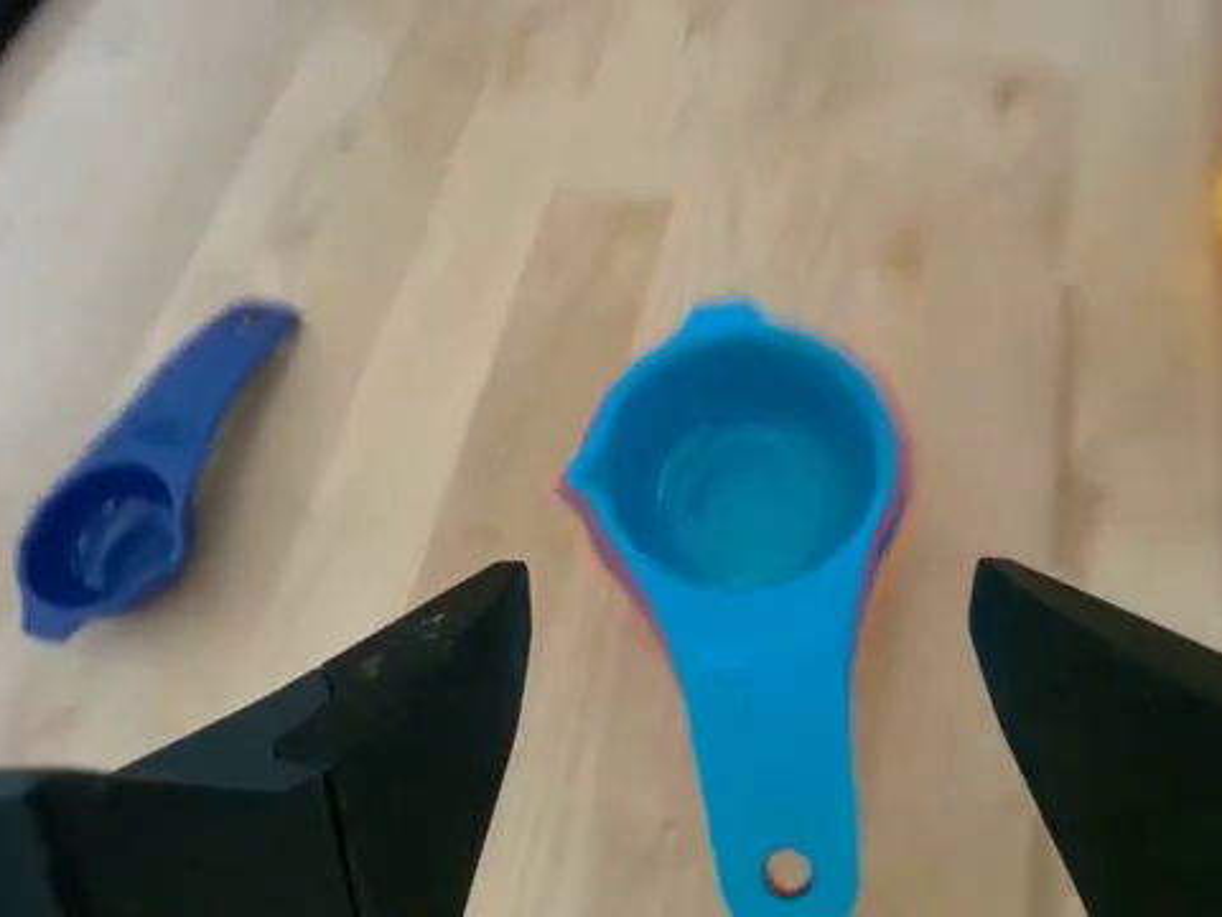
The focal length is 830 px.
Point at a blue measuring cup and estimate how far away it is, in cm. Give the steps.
Location: (108, 526)
Endpoints: (27, 631), (299, 324)
Size in the image = sqrt((299 - 27)**2 + (631 - 324)**2) = 410 px
Real size ~ 13.2 cm
Depth = focal length * real size / size in the image = 830 * 13.2 / 410 = 26.7 cm
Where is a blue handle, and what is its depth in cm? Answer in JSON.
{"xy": [159, 436], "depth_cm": 27.2}
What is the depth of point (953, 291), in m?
0.28
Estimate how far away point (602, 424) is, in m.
0.20
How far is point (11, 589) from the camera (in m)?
0.28
